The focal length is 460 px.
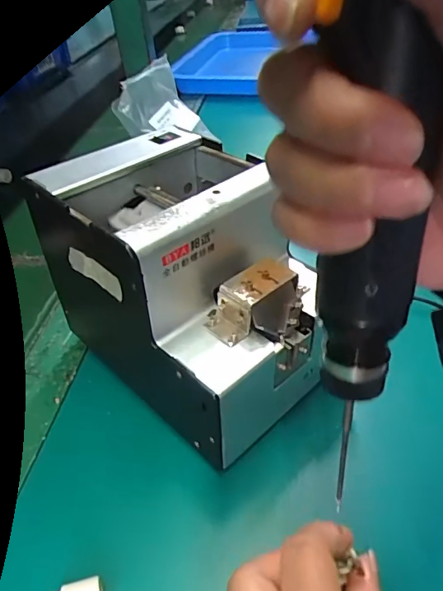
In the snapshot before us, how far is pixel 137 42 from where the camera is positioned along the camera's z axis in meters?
0.569

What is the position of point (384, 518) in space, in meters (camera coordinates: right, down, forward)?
(0.097, 0.133, 0.276)

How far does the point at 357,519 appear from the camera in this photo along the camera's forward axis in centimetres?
27.9

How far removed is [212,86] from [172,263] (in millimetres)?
715

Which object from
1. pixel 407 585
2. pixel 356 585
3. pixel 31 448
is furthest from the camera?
pixel 31 448

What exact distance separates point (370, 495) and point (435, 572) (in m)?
0.049

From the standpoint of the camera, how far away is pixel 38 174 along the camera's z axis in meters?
0.290

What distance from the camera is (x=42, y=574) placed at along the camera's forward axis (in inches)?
11.24

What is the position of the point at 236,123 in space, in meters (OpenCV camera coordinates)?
(0.029, -0.333, 0.889)

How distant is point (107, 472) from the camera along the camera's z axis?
330mm

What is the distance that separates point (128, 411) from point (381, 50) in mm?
296

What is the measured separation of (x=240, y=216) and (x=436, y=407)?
0.167 metres

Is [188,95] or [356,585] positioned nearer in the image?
[356,585]

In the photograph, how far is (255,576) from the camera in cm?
19.7

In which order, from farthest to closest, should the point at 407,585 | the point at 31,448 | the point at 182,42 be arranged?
the point at 182,42, the point at 31,448, the point at 407,585

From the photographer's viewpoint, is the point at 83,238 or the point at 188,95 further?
the point at 188,95

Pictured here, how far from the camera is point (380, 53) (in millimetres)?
119

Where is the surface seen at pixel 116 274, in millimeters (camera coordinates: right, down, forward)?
(-59, -12, 258)

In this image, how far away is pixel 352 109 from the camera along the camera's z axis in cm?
11.7

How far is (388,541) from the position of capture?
0.886 ft

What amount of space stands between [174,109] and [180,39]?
0.910 metres

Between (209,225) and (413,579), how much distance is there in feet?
0.750
